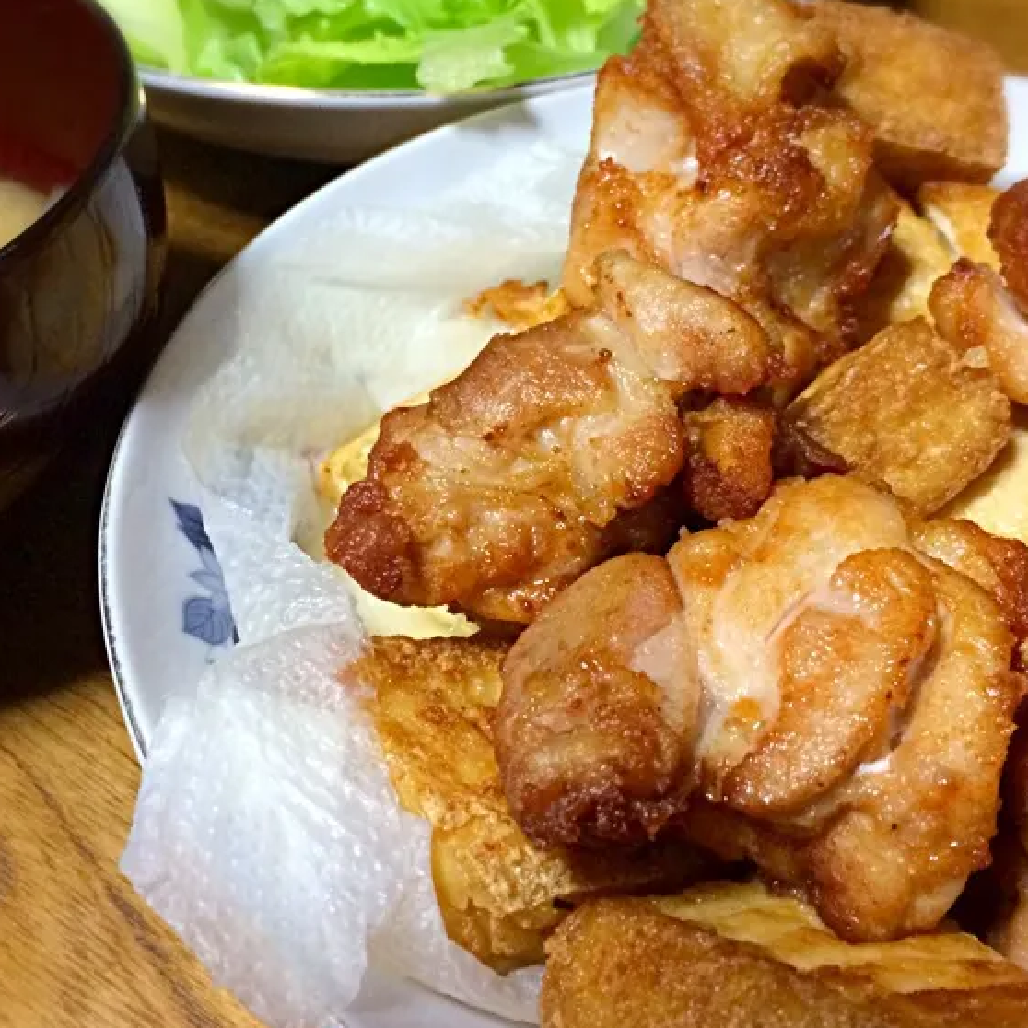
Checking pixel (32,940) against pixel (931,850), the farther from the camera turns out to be pixel (32,940).
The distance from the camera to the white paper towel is 0.308 m.
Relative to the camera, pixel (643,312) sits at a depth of 0.324 m.
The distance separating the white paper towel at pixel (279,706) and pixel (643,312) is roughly 0.091 m.
